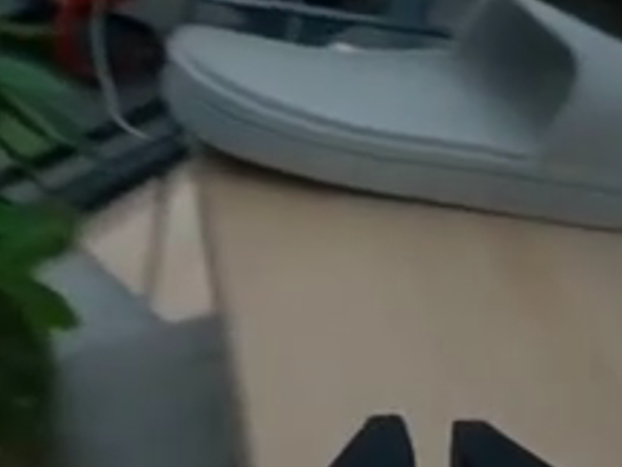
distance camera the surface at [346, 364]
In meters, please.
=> 0.259m.
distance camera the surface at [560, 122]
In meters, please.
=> 0.346m.
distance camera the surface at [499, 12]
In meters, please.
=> 0.398m.
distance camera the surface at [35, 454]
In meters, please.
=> 0.373m.
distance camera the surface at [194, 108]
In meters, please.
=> 0.338m.
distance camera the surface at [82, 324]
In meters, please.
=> 0.401m.
